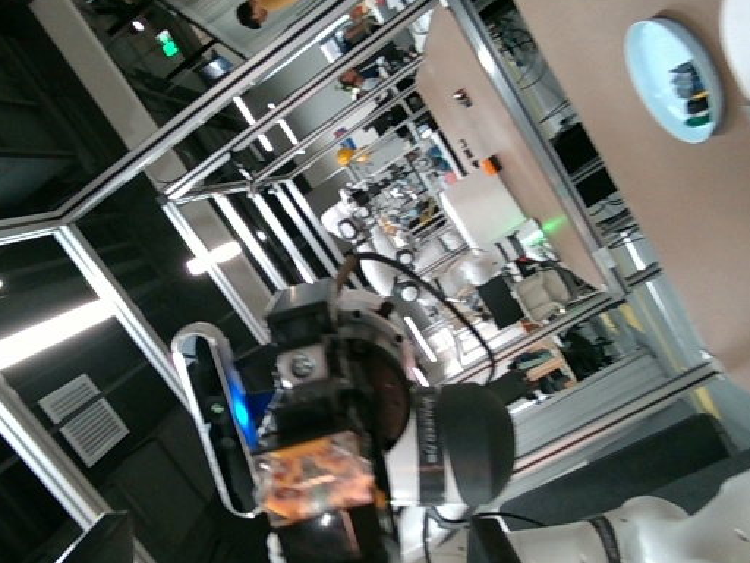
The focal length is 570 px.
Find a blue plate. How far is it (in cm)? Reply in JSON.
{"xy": [673, 59], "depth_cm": 75.1}
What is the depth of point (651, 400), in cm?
140.9
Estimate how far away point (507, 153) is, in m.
2.354
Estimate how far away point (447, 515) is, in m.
0.538
